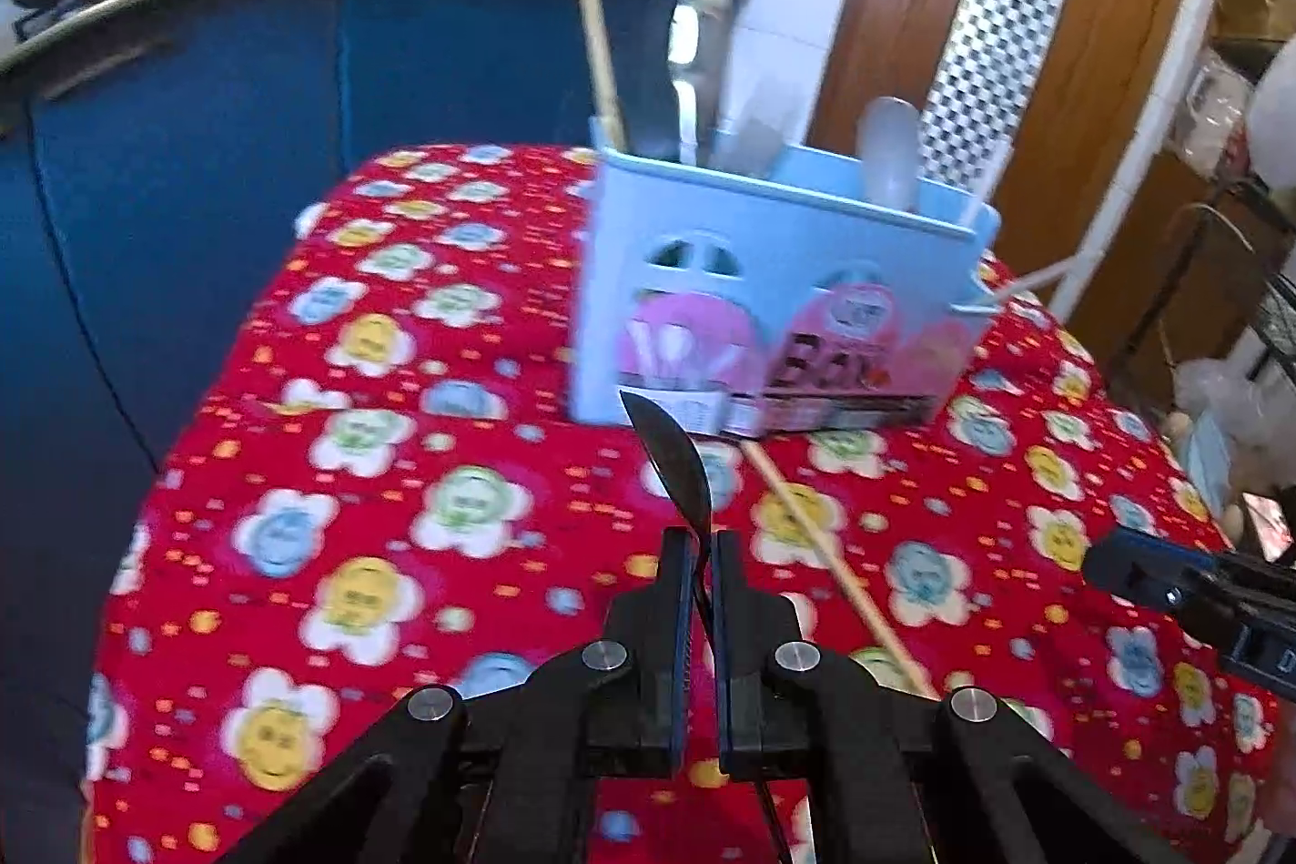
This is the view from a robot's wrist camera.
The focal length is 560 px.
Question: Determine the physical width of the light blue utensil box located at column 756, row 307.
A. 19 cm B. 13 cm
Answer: B. 13 cm

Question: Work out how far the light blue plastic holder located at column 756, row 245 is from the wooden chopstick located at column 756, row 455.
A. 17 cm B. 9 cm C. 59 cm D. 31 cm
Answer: B. 9 cm

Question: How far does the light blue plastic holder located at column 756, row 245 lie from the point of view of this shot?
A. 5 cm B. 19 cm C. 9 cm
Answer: B. 19 cm

